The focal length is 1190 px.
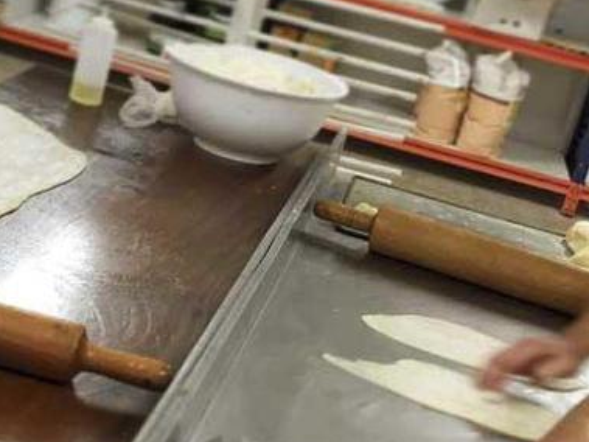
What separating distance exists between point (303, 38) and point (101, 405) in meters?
3.51

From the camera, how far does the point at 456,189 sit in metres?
4.53

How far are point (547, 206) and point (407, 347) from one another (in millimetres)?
3135

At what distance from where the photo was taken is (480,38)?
4451 millimetres

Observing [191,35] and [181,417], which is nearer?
[181,417]

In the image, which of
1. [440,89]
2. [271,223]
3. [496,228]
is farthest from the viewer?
[440,89]

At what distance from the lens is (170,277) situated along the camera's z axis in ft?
5.16

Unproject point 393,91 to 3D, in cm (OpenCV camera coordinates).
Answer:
(36, -47, 443)

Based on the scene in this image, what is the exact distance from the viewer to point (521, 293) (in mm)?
1857

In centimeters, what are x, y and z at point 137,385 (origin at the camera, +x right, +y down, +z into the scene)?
(-16, 16, 119)

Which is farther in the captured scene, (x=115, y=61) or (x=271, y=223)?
(x=115, y=61)

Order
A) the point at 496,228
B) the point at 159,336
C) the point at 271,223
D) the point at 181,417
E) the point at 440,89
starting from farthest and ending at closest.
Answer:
the point at 440,89, the point at 496,228, the point at 271,223, the point at 159,336, the point at 181,417

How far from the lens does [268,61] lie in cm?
235

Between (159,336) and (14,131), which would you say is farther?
(14,131)

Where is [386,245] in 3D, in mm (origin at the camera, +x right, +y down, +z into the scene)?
(140, 38, 1877)

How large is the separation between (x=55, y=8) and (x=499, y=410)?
12.2ft

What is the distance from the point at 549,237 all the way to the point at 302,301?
0.74 meters

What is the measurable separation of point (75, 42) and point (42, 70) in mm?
2180

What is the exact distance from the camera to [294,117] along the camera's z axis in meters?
2.11

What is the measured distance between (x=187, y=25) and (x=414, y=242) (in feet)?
9.26

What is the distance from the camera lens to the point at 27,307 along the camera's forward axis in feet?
4.53

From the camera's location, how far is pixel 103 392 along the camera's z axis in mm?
1233

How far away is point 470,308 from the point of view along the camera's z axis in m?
1.81
